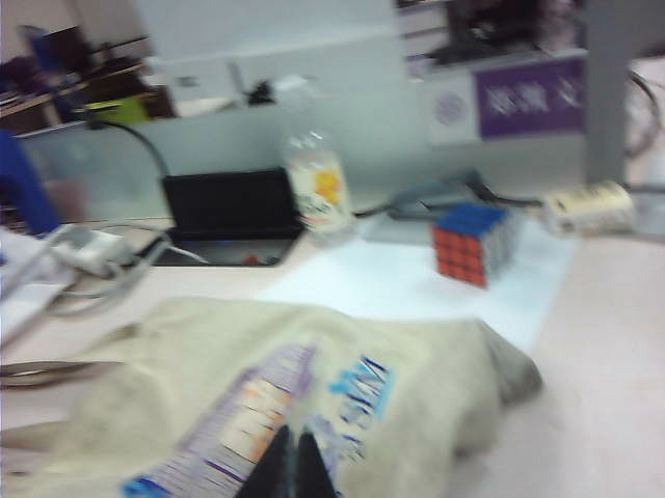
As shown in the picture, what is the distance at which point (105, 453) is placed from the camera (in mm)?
362

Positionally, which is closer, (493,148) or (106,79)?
(493,148)

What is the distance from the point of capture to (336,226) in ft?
1.979

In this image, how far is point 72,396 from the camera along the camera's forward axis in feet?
1.541

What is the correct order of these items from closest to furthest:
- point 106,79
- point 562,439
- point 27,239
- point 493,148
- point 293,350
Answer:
point 562,439 < point 293,350 < point 493,148 < point 27,239 < point 106,79

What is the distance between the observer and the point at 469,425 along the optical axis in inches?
11.69

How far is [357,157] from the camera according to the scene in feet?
2.122

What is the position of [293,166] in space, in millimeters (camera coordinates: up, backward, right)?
(99, -576, -55)

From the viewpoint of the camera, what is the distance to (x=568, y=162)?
0.557 meters

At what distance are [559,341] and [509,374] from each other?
0.084 metres

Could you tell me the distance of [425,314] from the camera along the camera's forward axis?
460 mm

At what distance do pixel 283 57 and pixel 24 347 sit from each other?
21.82 inches

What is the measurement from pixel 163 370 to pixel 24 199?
0.631m

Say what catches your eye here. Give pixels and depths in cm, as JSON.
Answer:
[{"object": "cube", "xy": [474, 240], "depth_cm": 45.2}, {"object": "bag", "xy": [259, 405], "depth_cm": 35.5}, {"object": "white sheet", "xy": [405, 286], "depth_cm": 50.7}, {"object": "bottle", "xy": [317, 192], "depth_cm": 57.8}]

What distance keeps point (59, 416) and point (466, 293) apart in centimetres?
40.9

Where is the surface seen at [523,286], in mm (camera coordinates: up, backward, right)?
(-39, -466, 182)

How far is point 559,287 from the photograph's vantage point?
45.3 cm

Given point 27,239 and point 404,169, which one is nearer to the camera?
point 404,169
